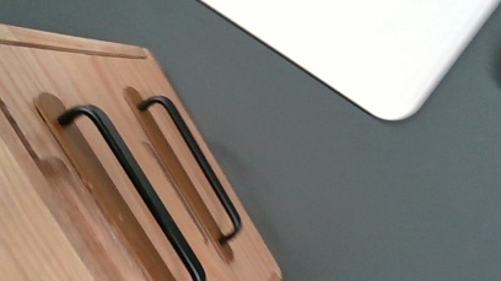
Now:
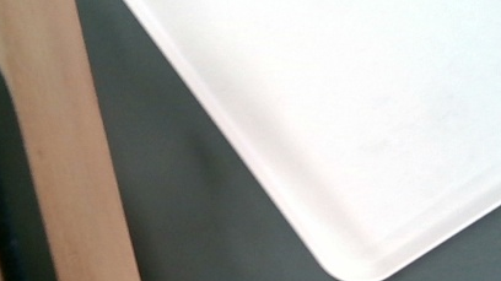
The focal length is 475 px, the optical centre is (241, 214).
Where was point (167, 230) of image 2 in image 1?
[262, 131]
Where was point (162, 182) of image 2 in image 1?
[250, 100]
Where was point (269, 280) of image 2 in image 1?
[341, 137]
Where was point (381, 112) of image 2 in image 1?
[379, 1]
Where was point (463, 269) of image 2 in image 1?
[462, 81]
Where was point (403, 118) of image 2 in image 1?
[394, 0]
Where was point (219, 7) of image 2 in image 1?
out of view
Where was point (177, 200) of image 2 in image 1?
[263, 108]
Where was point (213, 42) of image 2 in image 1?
out of view
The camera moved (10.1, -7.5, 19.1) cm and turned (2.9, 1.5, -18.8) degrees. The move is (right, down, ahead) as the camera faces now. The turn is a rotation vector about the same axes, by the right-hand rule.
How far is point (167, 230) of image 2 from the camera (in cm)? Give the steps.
Same point in image 1: (262, 131)
Lens distortion: small
Without the rotation = (262, 131) rotated by (-2.9, -1.5, 18.8) degrees = (271, 164)
Disparity in x = 271 - 167 = 104 px
Pixels from centre = 271 - 241 = 30 px
Depth = (focal length · move right - pixels from centre · move ahead) / disparity = (475 · 10.1 - 30 · 19.1) / 104 = (4797.5 - 573) / 104 = 4224.5 / 104 = 40.6 cm
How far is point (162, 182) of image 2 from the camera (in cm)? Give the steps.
Same point in image 1: (250, 100)
Lens distortion: small
Without the rotation = (250, 100) rotated by (-2.9, -1.5, 18.8) degrees = (270, 132)
Disparity in x = 270 - 162 = 108 px
Pixels from centre = 270 - 241 = 29 px
Depth = (focal length · move right - pixels from centre · move ahead) / disparity = (475 · 10.1 - 29 · 19.1) / 108 = (4797.5 - 553.9) / 108 = 4243.6 / 108 = 39.3 cm
